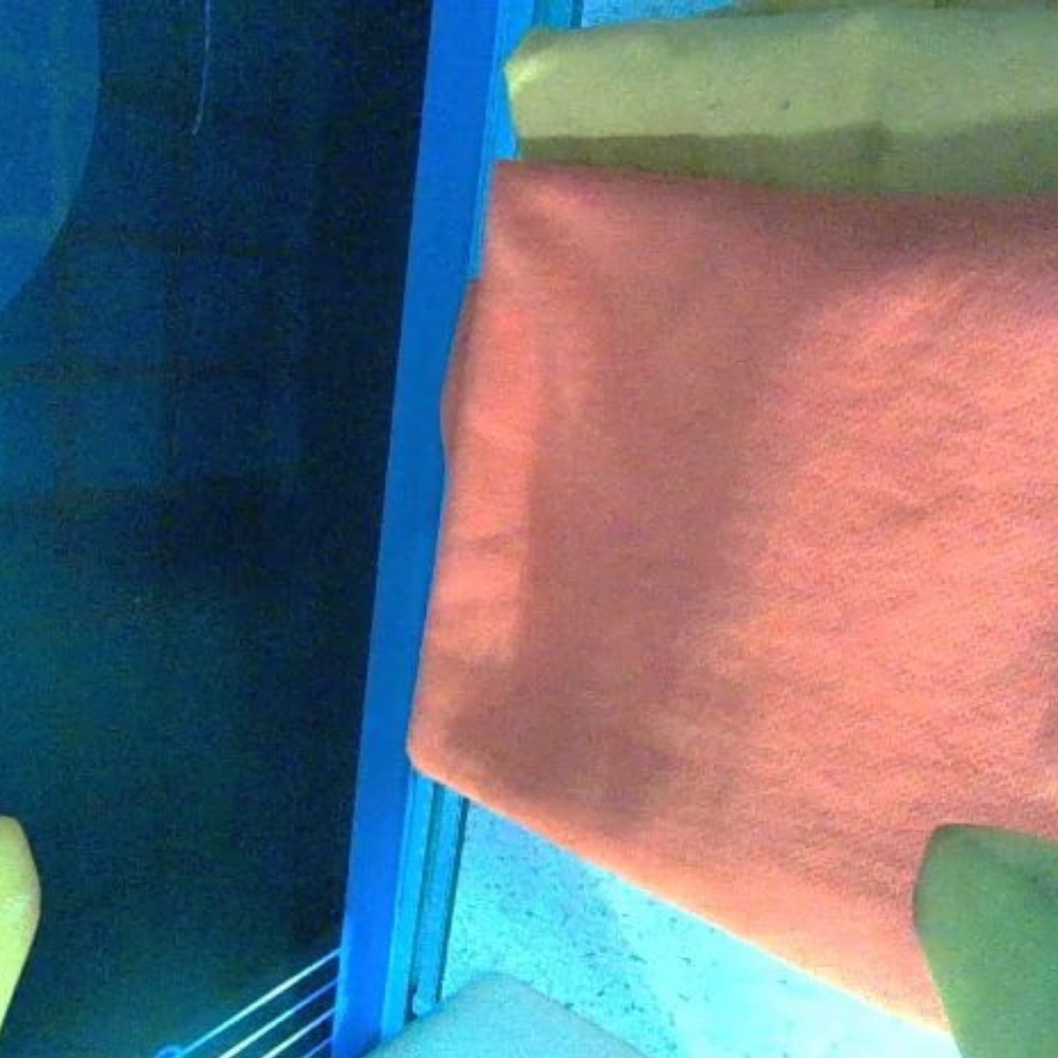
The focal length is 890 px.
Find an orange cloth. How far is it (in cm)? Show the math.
Pixel: (810, 582)
Opposite edges: (791, 961), (826, 198)
Apparent size = √((826 - 791)² + (961 - 198)²) = 764 px
Actual size ≈ 17.7 cm
Distance = focal length · actual size / apparent size = 890 · 17.7 / 764 = 20.6 cm
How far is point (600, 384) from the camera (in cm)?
22.5
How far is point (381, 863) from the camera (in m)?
0.394
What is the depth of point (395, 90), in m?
0.307
